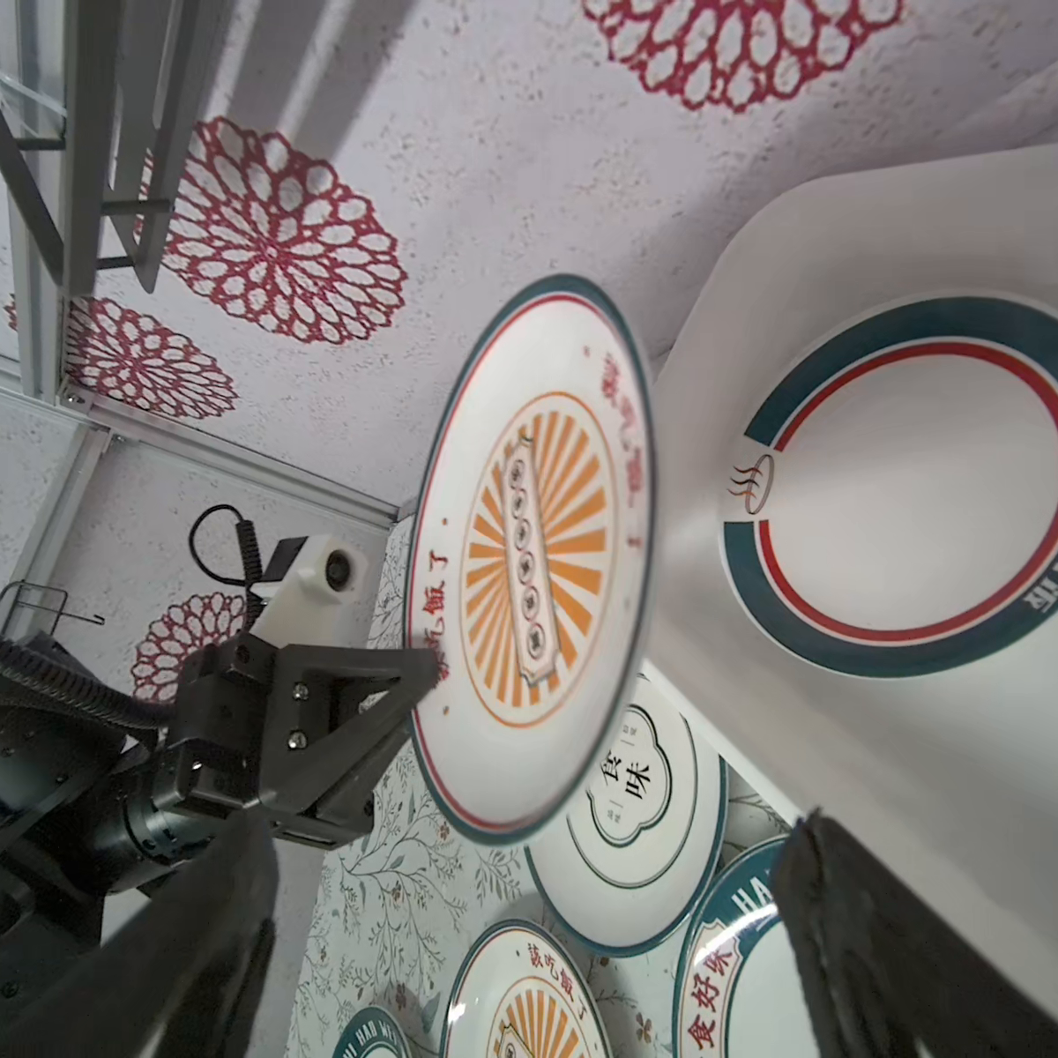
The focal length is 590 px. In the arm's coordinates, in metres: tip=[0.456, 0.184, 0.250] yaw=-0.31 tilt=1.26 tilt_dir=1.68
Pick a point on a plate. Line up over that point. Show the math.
Plate: pixel (530, 548)
Where the gripper would land: (1038, 909)
Error right in the picture ≈ -0.071 m
Error up in the picture ≈ 0.106 m
Picture right, in the arm's axes = (cos(yaw), sin(yaw)) = (cos(-0.31), sin(-0.31)) = (0.952, -0.305)
Picture up, in the arm's axes = (-sin(yaw), cos(yaw)) = (0.305, 0.952)
Move = error right × picture right + error up × picture up = -0.071 × (0.952, -0.305) + 0.106 × (0.305, 0.952) = (-0.035, 0.123) m
Target = tip + move = (0.456, 0.184) + (-0.035, 0.123) = (0.421, 0.307) m
Distance to move = √((-0.035)² + 0.123²) = 0.128 m
Lined up to begin with (within 0.02 m)? 0.128 ≥ 0.02, so no
